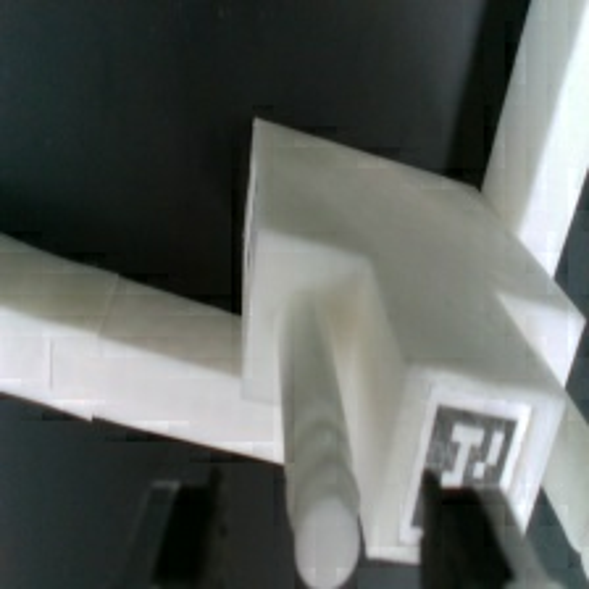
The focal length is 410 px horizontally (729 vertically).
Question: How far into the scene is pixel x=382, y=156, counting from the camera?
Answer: Pixel x=382, y=156 has a depth from the camera of 180mm.

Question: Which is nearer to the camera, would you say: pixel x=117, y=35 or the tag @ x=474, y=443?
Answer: Looking at pixel x=117, y=35 and the tag @ x=474, y=443, what sits nearer the lens is the tag @ x=474, y=443.

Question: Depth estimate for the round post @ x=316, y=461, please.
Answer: From where the picture was taken, the round post @ x=316, y=461 is about 79mm away.

